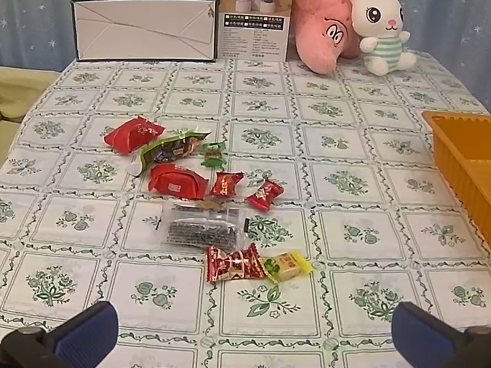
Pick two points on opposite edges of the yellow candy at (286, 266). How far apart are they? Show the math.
Physical size ~ 4.5 cm
Opposite edges: (264, 271), (310, 262)
Size in pixels = sqrt((310 - 264)**2 + (271 - 262)**2) = 47 px
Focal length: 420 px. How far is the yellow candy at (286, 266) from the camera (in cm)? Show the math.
Distance = focal length * physical size / size in pixels = 420 * 4.5 / 47 = 40.2 cm
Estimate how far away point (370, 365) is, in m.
0.317
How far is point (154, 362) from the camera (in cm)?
30.8
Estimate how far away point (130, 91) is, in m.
0.638
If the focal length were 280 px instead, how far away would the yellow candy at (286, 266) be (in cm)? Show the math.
Distance = focal length * physical size / size in pixels = 280 * 4.5 / 47 = 26.8 cm
